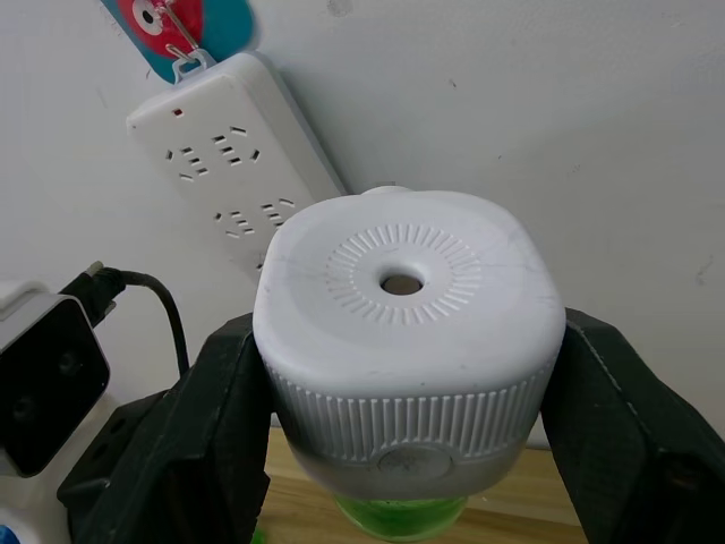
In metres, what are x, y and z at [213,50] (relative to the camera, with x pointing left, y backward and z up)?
(0.076, -0.221, 0.113)

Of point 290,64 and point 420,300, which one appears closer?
point 420,300

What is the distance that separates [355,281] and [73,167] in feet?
1.08

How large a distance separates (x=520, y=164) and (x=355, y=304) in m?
0.17

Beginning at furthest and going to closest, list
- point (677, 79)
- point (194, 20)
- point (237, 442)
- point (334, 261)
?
point (194, 20) → point (677, 79) → point (334, 261) → point (237, 442)

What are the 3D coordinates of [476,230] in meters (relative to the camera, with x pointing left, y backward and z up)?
(-0.024, -0.094, 0.009)

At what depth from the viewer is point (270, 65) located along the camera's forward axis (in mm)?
196

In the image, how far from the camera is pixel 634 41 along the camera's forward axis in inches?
6.59

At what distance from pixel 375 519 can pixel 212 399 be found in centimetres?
6.0

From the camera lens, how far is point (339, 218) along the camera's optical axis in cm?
10.1

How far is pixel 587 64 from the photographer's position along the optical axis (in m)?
0.18

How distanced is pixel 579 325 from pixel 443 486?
1.52 inches

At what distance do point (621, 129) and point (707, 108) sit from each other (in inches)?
1.19

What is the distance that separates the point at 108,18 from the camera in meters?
0.23

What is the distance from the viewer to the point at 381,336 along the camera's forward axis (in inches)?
2.88

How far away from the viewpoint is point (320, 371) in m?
0.07

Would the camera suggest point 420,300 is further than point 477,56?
No

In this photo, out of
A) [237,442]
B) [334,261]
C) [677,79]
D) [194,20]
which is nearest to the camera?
[237,442]

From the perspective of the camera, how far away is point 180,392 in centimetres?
6.6

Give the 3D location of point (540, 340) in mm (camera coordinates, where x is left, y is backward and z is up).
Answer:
(-29, -71, -11)

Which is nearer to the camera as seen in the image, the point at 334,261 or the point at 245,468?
the point at 245,468

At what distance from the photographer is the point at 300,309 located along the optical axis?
0.08m

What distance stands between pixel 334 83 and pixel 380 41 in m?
0.03
